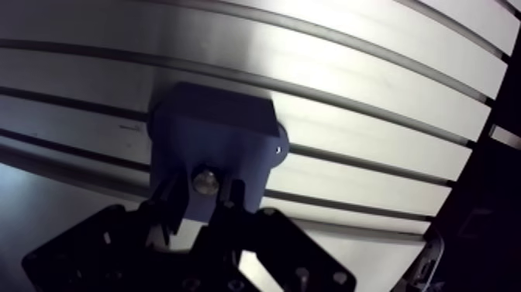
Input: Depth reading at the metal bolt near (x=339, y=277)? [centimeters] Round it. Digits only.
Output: 9
